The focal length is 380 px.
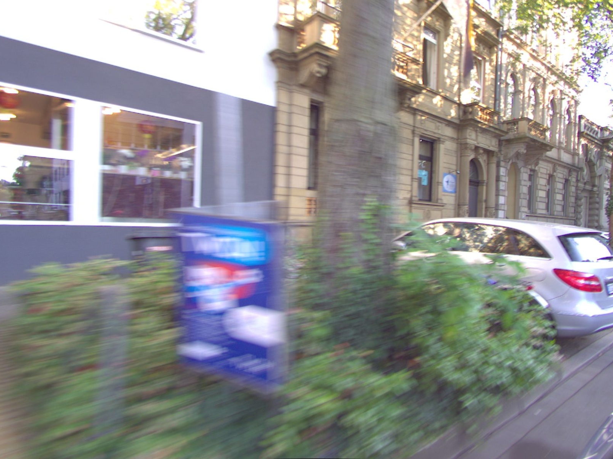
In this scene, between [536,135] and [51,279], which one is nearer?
[51,279]

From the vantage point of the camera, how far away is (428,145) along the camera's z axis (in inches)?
560

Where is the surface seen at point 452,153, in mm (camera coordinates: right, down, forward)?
(5577, -2775, 14259)

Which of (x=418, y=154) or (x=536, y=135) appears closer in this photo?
(x=418, y=154)

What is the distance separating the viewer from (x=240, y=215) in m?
2.26

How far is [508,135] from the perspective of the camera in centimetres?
1604

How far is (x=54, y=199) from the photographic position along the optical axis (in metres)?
6.73

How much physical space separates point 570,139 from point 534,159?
24.5ft

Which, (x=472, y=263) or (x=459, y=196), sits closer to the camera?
(x=472, y=263)

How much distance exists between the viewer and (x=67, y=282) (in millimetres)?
3220

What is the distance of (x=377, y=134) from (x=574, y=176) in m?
24.8

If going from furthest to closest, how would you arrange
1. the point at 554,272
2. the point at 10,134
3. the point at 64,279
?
the point at 10,134 > the point at 554,272 > the point at 64,279

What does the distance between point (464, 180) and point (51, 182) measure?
42.8ft

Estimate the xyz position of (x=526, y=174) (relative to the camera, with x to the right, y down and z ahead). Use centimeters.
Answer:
(1040, -250, 1761)

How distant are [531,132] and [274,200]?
1693 centimetres

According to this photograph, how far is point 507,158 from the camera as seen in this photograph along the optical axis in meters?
16.3

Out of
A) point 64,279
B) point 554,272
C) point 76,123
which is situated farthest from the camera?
point 76,123

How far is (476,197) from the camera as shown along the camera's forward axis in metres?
15.8

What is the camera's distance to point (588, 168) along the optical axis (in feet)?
79.2

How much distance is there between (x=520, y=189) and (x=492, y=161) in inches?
120

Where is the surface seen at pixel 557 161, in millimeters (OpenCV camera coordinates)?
(13607, -3557, 20103)

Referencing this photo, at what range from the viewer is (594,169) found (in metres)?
25.0

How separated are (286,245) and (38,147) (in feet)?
20.1
